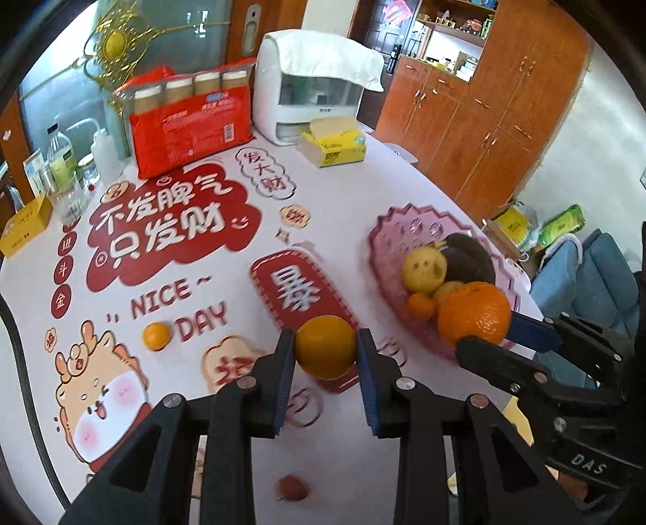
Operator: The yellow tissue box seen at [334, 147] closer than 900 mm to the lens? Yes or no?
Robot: yes
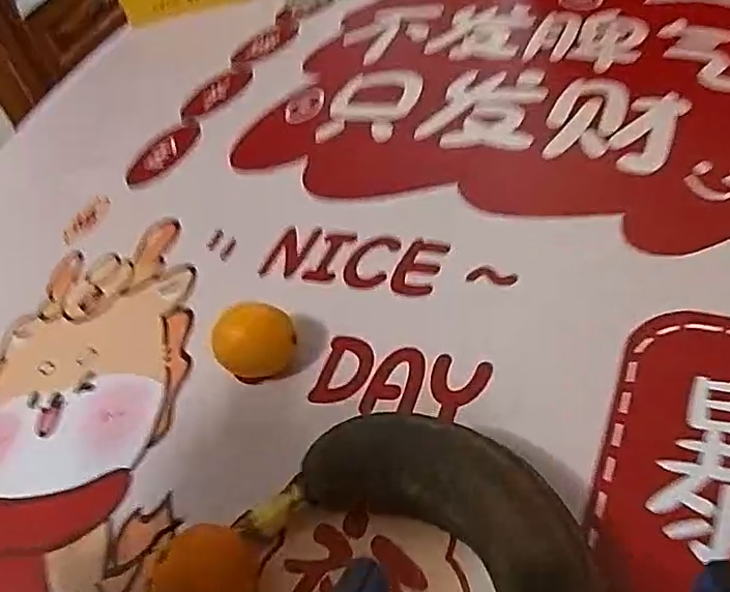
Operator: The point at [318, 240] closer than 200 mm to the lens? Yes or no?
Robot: no
